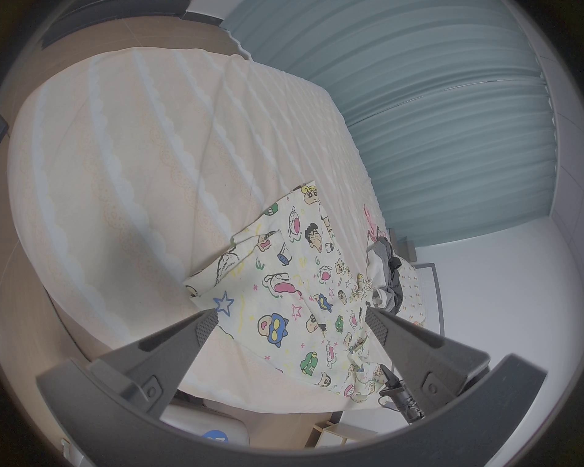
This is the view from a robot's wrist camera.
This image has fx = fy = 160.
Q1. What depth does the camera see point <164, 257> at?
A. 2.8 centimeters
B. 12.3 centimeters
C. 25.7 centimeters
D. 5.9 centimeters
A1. B

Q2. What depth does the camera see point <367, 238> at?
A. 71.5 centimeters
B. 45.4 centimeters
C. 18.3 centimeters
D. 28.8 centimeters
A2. A

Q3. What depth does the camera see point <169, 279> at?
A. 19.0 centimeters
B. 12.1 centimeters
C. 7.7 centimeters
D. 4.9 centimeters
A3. B

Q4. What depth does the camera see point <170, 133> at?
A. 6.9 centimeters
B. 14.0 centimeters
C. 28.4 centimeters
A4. B

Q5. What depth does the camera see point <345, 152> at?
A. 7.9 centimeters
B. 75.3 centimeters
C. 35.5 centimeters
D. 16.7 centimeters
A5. B

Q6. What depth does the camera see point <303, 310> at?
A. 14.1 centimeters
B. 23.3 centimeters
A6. B

